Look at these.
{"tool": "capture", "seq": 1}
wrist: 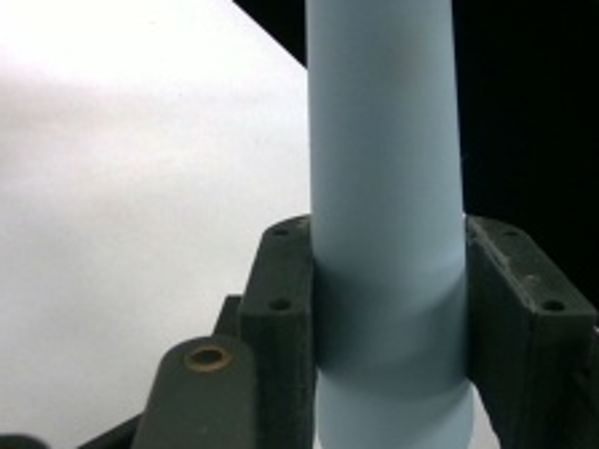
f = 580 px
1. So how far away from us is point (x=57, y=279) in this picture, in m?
0.195
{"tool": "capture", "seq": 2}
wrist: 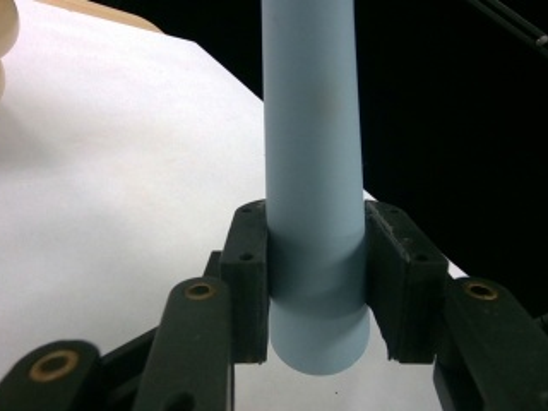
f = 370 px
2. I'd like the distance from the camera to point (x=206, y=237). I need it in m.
0.236
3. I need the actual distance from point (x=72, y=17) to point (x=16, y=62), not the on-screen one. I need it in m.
0.139
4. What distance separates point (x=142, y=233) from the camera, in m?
0.209
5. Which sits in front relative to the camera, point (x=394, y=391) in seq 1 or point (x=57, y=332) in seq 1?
point (x=394, y=391) in seq 1
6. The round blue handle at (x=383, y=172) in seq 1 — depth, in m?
0.084
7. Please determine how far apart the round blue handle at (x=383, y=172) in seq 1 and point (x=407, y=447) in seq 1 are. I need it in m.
0.043
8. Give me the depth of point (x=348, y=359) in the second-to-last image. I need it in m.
0.089
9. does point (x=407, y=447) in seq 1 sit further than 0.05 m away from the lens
Yes.
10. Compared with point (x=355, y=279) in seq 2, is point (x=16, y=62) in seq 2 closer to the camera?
No.
